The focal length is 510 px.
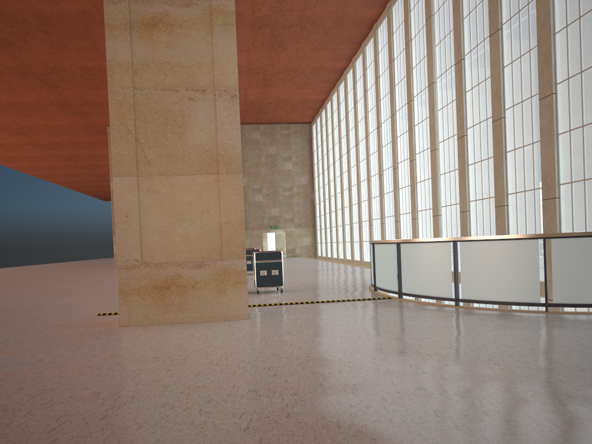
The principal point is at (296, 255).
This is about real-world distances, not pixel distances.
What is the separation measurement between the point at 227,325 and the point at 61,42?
35159mm

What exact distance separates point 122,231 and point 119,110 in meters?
2.82

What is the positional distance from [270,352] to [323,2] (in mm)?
30667

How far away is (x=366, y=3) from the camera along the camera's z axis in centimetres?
3357

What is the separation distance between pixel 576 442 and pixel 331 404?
2358 mm

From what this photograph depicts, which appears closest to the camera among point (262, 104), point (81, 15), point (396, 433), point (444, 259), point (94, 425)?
point (396, 433)

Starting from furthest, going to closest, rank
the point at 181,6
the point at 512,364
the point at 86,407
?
the point at 181,6 > the point at 512,364 > the point at 86,407

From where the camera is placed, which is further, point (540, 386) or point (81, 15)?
point (81, 15)

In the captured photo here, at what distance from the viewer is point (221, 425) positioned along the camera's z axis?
16.7 feet

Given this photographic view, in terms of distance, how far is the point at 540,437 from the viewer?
4.47 meters

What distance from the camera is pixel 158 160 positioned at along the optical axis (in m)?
12.1

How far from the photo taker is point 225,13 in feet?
40.0

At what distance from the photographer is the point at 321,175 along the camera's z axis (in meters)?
62.0

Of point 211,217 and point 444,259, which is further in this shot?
point 444,259

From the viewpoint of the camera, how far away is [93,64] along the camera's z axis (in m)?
42.4

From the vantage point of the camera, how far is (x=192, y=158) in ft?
40.0

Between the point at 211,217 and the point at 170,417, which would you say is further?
the point at 211,217

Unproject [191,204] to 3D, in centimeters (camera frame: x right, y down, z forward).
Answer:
(-249, -122, 1221)

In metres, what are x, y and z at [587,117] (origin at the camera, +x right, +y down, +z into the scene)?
(9.00, -4.26, 15.81)

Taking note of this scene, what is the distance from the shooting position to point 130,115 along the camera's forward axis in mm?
11971

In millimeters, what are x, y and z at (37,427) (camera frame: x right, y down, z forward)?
(-2666, 1777, 5285)

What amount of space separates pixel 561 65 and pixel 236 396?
16434mm

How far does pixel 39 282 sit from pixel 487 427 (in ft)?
109
